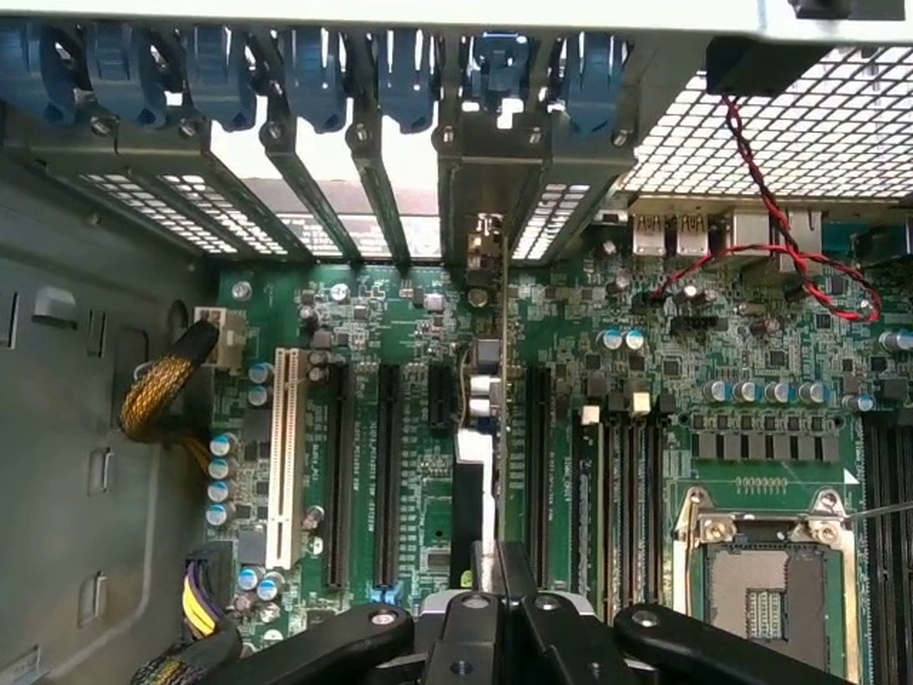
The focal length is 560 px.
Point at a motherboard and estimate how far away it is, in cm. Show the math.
Location: (686, 434)
Endpoints: (213, 429), (883, 464)
Span in the image = √((883 − 213)² + (464 − 429)²) = 671 px
Real span ≈ 27.8 cm
Distance = focal length × real span / span in the image = 560 × 27.8 / 671 = 23.2 cm
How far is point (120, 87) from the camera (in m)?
0.118
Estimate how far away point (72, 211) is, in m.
0.157
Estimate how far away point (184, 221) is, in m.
0.185
